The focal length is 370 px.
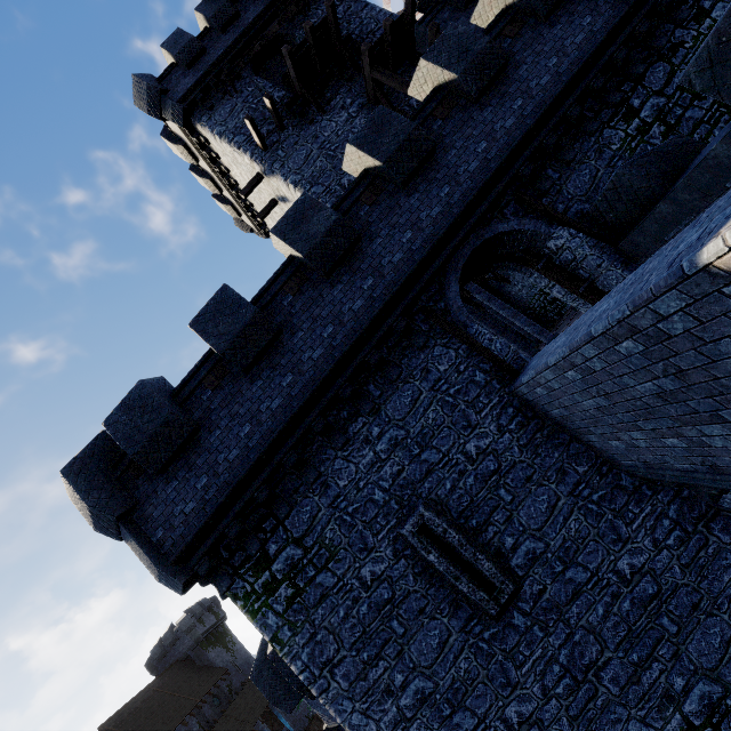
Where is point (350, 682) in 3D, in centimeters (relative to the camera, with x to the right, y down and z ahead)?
(-31, 644, 743)

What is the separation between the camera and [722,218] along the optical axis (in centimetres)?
256

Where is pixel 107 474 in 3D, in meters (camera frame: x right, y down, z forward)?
(-6.09, 2.58, 8.64)

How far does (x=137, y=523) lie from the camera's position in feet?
27.4

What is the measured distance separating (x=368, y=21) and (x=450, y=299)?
17.1 metres

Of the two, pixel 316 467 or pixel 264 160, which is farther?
pixel 264 160

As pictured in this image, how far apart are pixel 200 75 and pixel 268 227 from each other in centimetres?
940

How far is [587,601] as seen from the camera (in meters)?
7.11

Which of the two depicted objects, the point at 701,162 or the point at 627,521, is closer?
the point at 701,162

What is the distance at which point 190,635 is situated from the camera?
4612cm

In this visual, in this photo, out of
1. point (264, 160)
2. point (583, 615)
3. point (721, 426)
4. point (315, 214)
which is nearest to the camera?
point (721, 426)

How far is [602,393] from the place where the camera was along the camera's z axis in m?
5.14

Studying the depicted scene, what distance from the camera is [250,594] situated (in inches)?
319

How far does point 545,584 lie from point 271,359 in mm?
7521

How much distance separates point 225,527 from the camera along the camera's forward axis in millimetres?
8109

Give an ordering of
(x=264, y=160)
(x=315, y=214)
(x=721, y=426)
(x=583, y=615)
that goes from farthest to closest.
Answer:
(x=264, y=160) → (x=315, y=214) → (x=583, y=615) → (x=721, y=426)

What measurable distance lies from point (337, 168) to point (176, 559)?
15173 millimetres

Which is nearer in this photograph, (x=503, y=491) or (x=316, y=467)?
(x=503, y=491)

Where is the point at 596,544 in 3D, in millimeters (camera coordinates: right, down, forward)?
(4620, 3571, 7301)

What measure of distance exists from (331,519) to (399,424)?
102 inches

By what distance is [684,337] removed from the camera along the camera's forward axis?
10.5ft

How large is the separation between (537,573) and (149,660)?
59711 millimetres

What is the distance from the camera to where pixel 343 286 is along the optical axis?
8.88 metres
